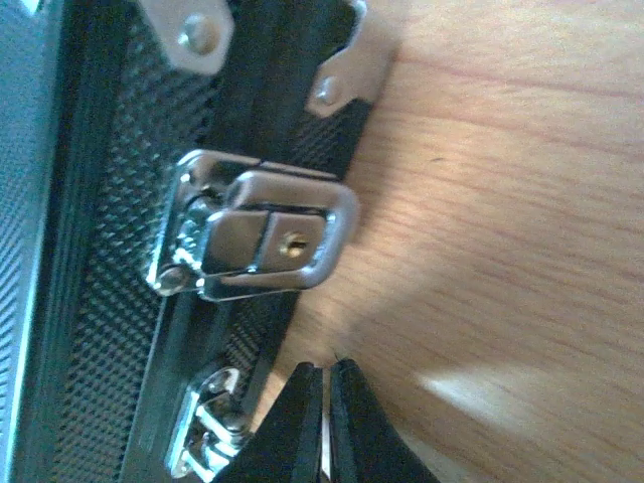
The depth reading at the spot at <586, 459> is 66 mm.
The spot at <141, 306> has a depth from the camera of 73 mm.
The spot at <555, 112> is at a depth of 68 mm.
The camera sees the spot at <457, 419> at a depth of 80 mm.
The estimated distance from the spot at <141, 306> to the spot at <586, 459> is 82 mm.
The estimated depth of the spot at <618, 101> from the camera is 62 mm.
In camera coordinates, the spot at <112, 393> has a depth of 79 mm.
